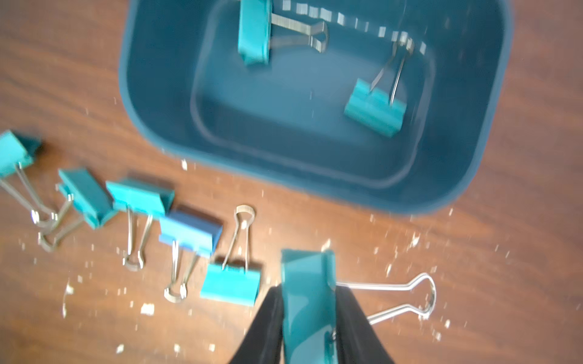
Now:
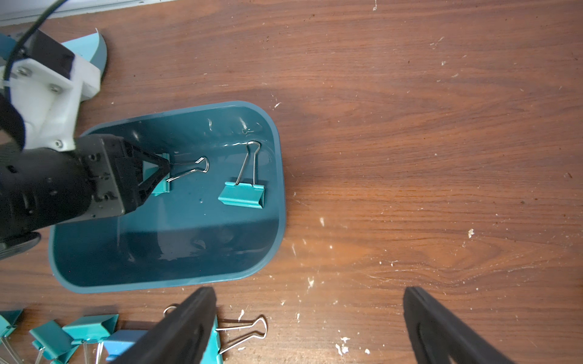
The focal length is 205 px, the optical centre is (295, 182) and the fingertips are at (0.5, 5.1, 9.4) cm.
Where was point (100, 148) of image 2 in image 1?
out of view
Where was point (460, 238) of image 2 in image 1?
out of view
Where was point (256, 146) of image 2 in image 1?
[407, 51]
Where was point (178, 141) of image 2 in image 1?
out of view
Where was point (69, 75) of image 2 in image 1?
out of view
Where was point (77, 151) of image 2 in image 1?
out of view
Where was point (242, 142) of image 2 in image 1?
[392, 35]
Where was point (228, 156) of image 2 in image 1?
[361, 47]
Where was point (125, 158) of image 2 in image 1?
out of view
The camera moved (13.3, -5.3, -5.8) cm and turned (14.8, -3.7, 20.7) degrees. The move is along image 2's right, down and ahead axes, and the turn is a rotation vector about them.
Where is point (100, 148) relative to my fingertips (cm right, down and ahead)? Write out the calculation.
Same point in image 1: out of view, so can't triangulate
Depth: about 17.3 cm
Right of the camera: about -16.5 cm
Down from the camera: about -2.7 cm
From the fingertips = (right, down, depth) - fingertips = (-16.5, -2.7, 17.3) - (0.5, 5.1, 9.4) = (-17.0, -7.8, 7.9) cm
Would the fingertips close on that exact spot? no
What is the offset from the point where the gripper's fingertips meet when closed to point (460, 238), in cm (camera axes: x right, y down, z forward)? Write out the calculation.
Same point in image 1: out of view, so can't triangulate
Depth: about 23.5 cm
Right of the camera: about 19.0 cm
Down from the camera: about 6.0 cm
From the fingertips = (right, down, depth) - fingertips = (19.0, 6.0, 23.5) - (0.5, 5.1, 9.4) = (18.5, 0.9, 14.1) cm
Would the fingertips close on that exact spot? no
